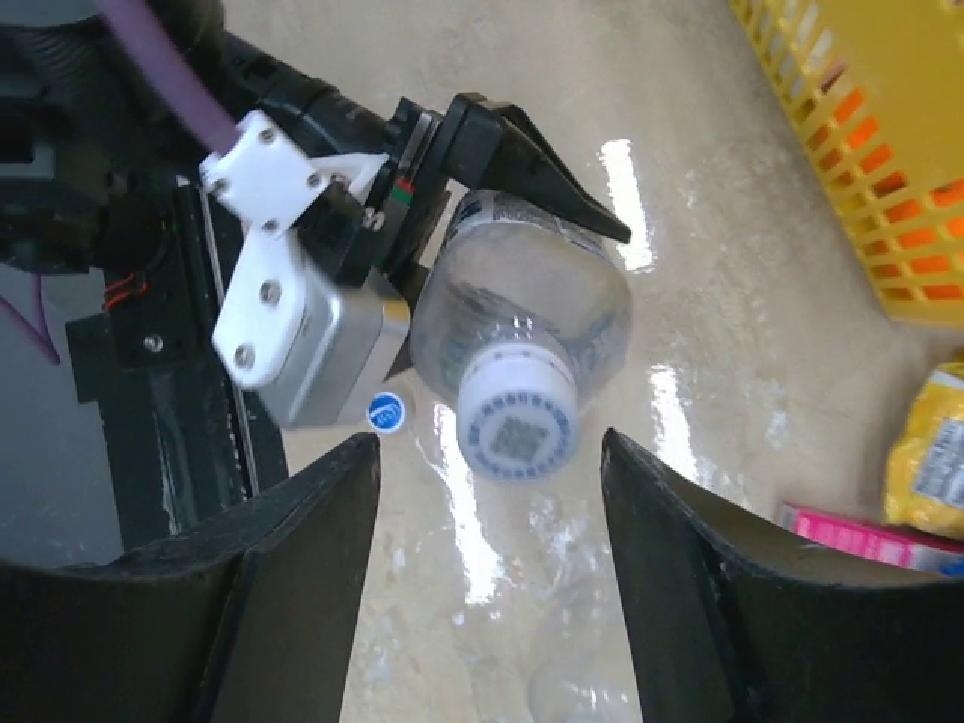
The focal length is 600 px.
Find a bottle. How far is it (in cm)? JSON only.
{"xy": [520, 324], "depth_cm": 16.3}
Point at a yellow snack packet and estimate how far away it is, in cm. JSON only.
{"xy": [925, 466], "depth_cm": 34.4}
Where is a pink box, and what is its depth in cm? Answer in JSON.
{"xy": [906, 549], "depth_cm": 33.9}
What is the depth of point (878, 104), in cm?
26.4
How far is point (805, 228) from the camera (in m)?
0.380
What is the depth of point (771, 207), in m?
0.384
